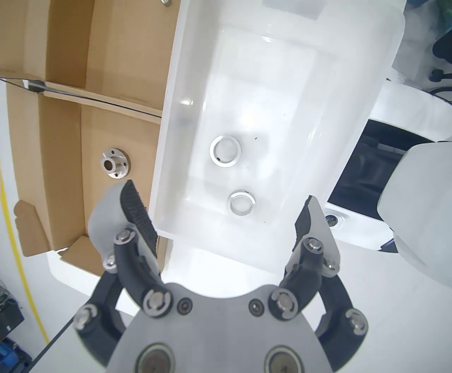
Q1. How wide does the metal flange near 116,163 measure?
A1. around 5.7 cm

Q2. Say the depth of the metal flange near 116,163.
A2. around 29.4 cm

